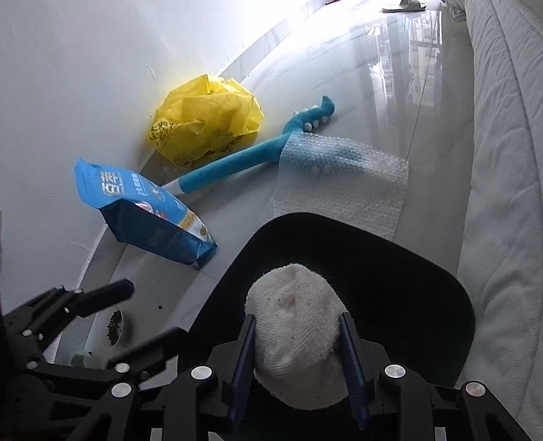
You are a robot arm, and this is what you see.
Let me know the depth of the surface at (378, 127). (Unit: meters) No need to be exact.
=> 0.65 meters
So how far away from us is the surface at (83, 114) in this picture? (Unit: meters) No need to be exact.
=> 0.58 meters
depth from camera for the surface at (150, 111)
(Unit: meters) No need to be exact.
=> 0.76 meters
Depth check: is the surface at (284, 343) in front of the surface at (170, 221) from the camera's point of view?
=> yes
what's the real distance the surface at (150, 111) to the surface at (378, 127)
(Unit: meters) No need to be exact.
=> 0.67 meters
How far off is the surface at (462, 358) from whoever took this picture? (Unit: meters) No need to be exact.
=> 0.14 meters
